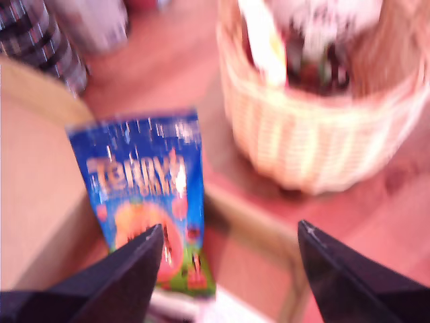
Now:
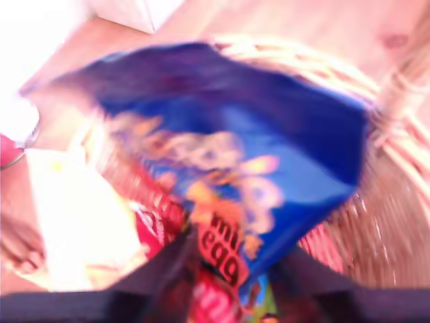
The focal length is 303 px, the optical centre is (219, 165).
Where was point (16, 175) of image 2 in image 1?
[154, 55]
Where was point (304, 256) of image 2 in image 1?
on the gripper
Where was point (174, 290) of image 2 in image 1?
on the gripper
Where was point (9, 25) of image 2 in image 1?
out of view
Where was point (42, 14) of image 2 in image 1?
out of view
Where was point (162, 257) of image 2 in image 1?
on the gripper
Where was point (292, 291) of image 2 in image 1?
on the gripper
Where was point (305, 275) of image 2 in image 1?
on the gripper
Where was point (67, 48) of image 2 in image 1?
out of view
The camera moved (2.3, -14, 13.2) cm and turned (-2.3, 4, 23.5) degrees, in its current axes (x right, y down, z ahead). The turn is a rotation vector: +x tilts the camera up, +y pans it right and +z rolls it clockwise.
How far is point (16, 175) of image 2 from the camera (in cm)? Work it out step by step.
Match in image 1: (154, 55)
Lens distortion: small
Without the rotation = (154, 55) rotated by (2.3, -4, -23.5) degrees = (88, 80)
Shift in y = 80 - 175 = -95 px
Pixels from centre = 80 - 165 = -85 px
Depth = (focal length · move down - pixels from centre · move ahead) / shift = (303 · (-14) - (-85) · 13.2) / (-95) = (-4242 - (-1122)) / (-95) = -3120 / (-95) = 32.8 cm
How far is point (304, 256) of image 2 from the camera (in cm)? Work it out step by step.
Match in image 1: it moves with the camera, so can't triangulate
Depth ≈ 9.7 cm
